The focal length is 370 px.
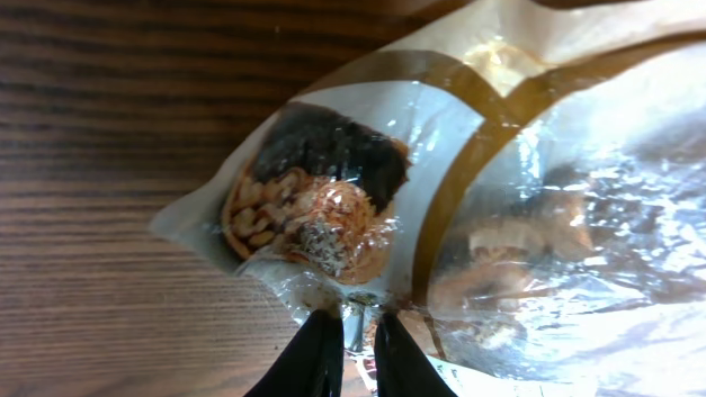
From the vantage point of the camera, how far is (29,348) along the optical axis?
0.351ft

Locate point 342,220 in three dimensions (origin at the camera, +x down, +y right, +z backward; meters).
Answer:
(0.004, -0.002, -0.072)

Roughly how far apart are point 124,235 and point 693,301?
5.57 inches

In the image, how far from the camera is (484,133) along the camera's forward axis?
66 mm

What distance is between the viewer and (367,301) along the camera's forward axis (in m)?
0.085

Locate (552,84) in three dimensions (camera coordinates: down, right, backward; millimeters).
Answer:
(-19, 34, -61)

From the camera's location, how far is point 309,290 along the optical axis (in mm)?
83

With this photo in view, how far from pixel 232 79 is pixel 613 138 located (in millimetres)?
68

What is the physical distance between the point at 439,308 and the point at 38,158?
0.291ft

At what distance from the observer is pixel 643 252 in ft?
0.267

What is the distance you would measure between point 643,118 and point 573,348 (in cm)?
6.6

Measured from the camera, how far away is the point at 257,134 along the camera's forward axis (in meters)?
0.067

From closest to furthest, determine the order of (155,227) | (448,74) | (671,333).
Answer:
(448,74)
(155,227)
(671,333)

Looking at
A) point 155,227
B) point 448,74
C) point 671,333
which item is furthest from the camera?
point 671,333

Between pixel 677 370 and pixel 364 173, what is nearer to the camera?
pixel 364 173

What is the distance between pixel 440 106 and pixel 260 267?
0.050 metres

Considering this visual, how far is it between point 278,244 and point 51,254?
56mm

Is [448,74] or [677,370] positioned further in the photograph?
[677,370]

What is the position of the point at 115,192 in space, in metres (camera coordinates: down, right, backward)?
(-0.001, -0.049, -0.074)

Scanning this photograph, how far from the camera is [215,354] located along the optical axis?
0.117m

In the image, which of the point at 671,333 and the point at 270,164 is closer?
the point at 270,164

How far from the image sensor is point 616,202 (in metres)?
0.074

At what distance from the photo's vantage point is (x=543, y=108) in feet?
0.206
